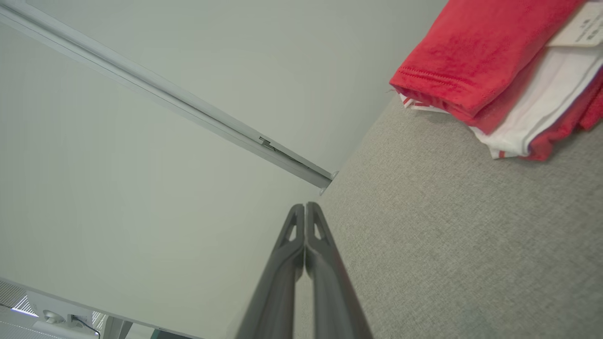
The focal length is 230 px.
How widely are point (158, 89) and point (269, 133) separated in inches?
12.51

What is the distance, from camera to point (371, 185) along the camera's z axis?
0.290 m

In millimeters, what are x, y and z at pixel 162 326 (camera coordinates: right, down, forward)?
(-603, 606, 994)

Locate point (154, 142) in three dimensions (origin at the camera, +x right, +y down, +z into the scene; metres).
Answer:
(-0.434, -0.134, 0.682)

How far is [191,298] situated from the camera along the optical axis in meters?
0.965

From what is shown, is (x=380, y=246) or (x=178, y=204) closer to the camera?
(x=380, y=246)

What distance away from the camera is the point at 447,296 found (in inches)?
5.90

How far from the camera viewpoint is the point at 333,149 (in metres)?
0.708

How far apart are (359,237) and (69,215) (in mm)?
1003

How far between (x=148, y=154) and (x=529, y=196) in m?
0.829

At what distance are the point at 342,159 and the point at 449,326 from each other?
1.996 ft

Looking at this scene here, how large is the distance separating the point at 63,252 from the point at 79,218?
19.3 cm

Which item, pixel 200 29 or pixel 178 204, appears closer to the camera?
pixel 200 29

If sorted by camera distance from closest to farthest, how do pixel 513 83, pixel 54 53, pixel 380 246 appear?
pixel 513 83
pixel 380 246
pixel 54 53

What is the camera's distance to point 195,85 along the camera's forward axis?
61.8cm

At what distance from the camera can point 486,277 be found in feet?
0.447

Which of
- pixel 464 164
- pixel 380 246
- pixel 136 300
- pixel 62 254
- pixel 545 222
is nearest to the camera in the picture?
pixel 545 222

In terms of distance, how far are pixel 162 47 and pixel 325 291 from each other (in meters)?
0.732

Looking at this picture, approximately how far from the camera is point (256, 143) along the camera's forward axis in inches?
27.48

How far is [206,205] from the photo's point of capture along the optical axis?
780mm

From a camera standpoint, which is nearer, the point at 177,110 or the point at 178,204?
the point at 177,110

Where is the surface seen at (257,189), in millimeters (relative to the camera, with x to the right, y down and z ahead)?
(-143, 4, 763)

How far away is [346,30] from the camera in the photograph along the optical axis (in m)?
0.570
